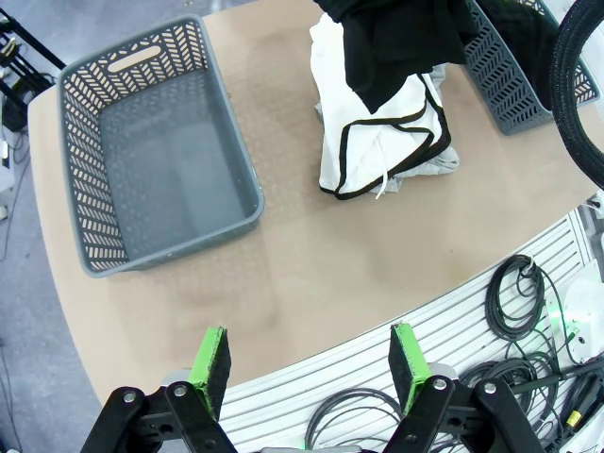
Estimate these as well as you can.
Distance from the bench at (311,274) to the point at (440,339)?
A: 33.6 cm
B: 19.7 cm
A: 33.6 cm
From where this photo was taken, how far away is the point at (137,66)?
A: 89.0 cm
B: 43.0 cm
B: 43.0 cm
How far from the point at (202,31) is the point at (139,273)?
A: 19.9 cm
B: 104.4 cm
C: 60.1 cm
D: 34.6 cm
D: 34.6 cm
Is the point at (440,339) farther from the camera than the point at (202,31), or is it the other way around?
A: the point at (440,339)
B: the point at (202,31)
A: the point at (440,339)
What's the z-distance of the bench at (311,274) from the camera?
A: 25.0 cm
B: 47.1 cm
C: 13.3 cm
B: 47.1 cm
Is the point at (139,273) less than 100 cm from the camera?
A: No
B: Yes
B: Yes
